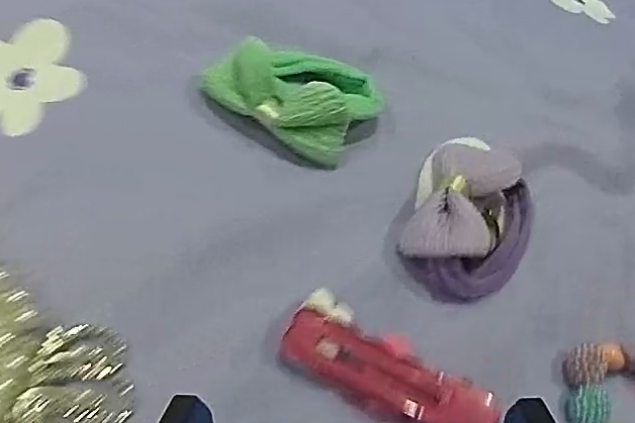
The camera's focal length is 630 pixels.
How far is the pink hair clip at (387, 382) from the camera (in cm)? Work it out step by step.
Actual size ≈ 2.0 cm
Edge pixels: (369, 413), (409, 346)
Size in the image = √((409 − 369)² + (413 − 346)²) = 78 px
Depth = focal length × actual size / size in the image = 630 × 2.0 / 78 = 16.2 cm
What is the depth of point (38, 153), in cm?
15.8
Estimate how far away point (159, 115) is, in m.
0.174
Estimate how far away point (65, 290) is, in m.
0.145
